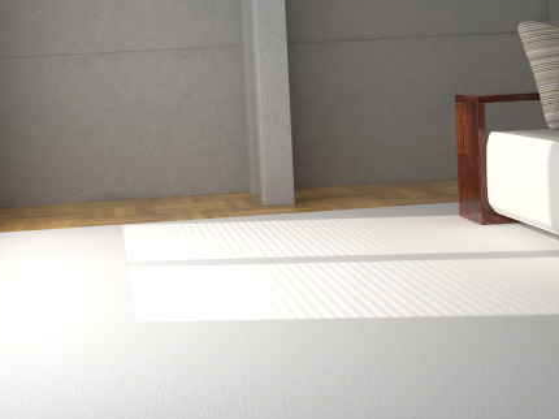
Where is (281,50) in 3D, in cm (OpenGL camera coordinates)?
(1, 106, -760)

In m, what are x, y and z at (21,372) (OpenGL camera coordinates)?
(-0.84, -0.53, -3.74)

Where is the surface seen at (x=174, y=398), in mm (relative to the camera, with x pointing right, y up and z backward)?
(-306, -549, -3381)

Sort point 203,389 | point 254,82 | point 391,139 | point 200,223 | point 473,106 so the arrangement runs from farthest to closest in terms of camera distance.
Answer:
point 391,139
point 254,82
point 200,223
point 473,106
point 203,389

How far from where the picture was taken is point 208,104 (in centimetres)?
853

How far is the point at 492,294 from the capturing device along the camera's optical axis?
4.62 meters

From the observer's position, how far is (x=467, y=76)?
881cm

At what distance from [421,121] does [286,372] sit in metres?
5.42

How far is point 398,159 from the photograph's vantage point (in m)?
8.80

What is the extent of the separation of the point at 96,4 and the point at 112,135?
0.97 metres

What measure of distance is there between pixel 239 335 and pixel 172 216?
132 inches

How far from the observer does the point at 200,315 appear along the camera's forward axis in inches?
176

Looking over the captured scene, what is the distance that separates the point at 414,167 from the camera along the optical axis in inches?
347

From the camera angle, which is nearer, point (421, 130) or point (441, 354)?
point (441, 354)

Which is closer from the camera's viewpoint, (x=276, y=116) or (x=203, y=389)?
(x=203, y=389)

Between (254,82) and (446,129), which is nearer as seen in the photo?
(254,82)

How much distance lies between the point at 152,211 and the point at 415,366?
431 centimetres

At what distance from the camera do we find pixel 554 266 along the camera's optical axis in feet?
16.9

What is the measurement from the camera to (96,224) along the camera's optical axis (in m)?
7.20

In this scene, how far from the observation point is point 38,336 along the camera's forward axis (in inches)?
167

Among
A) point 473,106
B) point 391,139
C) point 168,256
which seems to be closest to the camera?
point 168,256

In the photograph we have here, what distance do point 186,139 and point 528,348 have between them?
5061mm

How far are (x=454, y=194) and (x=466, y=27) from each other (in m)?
1.57
